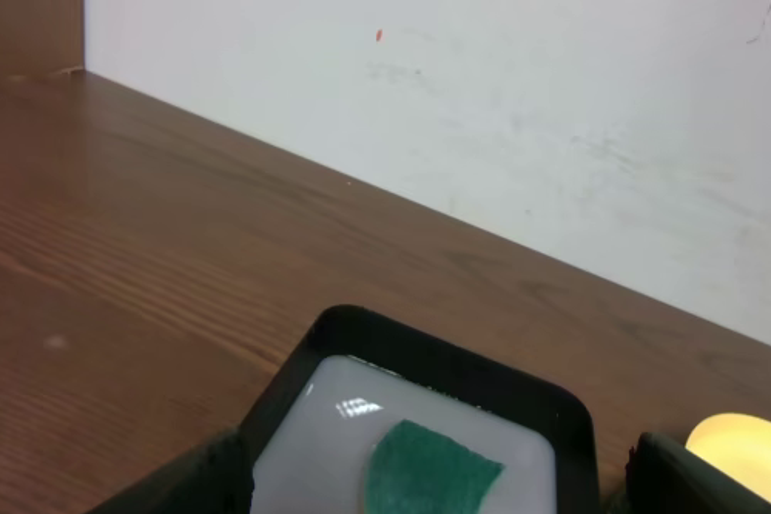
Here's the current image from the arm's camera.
What is the Euclidean distance from the gripper fingertips to the rectangular tray @ column 349, row 408?
Close to 22.9cm.
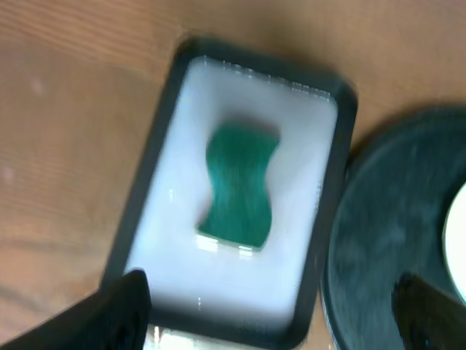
What is the Euclidean distance from the gripper fingertips to the green sponge?
Close to 21.1cm.
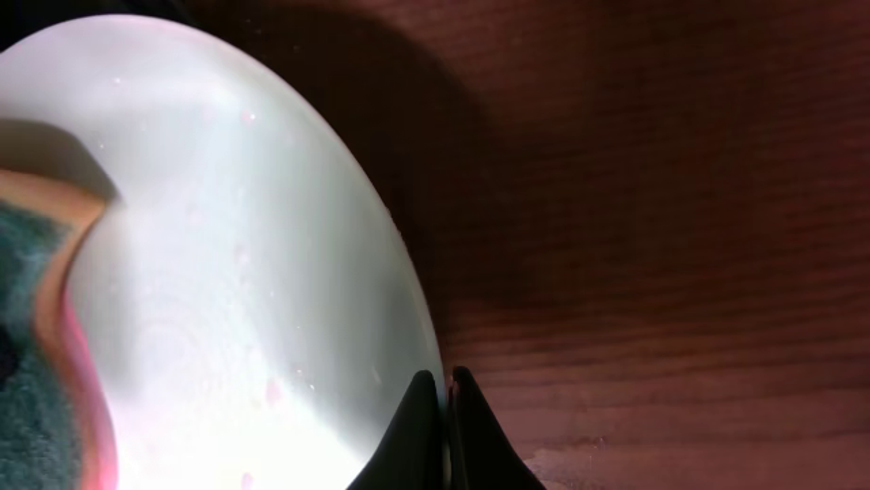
What is the Euclidean distance from the gripper fingertips to the sponge @ column 27, row 339?
Close to 12.2cm.
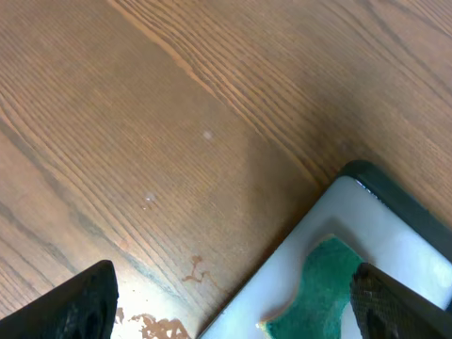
What is the Euclidean distance from the gripper fingertips to the rectangular tray @ column 421, row 226?
Close to 30.0cm.
